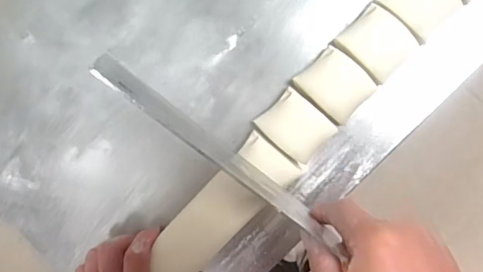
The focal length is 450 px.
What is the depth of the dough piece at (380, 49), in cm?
37.4
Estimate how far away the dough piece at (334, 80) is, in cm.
37.8
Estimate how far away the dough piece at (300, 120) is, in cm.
38.6
